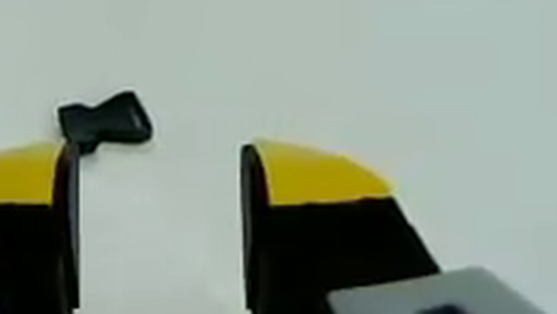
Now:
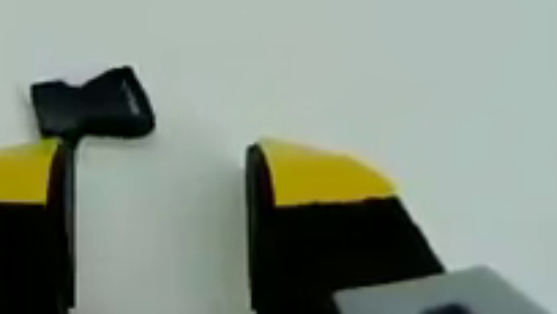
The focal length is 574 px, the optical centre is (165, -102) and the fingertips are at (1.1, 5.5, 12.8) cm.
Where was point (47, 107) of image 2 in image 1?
[71, 127]
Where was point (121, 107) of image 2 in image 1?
[126, 123]
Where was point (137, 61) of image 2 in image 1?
[141, 86]
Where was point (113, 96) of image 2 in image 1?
[120, 115]
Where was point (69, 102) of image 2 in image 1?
[86, 121]
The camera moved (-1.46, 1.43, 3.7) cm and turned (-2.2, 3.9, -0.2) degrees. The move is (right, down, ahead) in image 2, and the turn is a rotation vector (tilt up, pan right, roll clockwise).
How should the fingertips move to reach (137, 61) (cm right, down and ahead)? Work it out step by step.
In image 1: (141, 86)
Lens distortion: small
With the camera's turn undone = (141, 86) rotated by (2.2, -3.9, 0.2) degrees = (102, 63)
Disparity in x = 102 - 137 = -35 px
Pixels from centre = 102 - 165 = -63 px
Depth = (focal length · move right - pixels from centre · move ahead) / disparity = (574 · (-1.46) - (-63) · 3.7) / (-35) = (-838.04 - (-233.1)) / (-35) = -604.94 / (-35) = 17.3 cm
Right of the camera ≈ -0.9 cm
Down from the camera ≈ 5.1 cm
Offset = (right, down, depth) - fingertips = (-0.9, 5.1, 17.3) - (1.1, 5.5, 12.8) = (-2.0, -0.4, 4.5) cm
Between the fingers? no
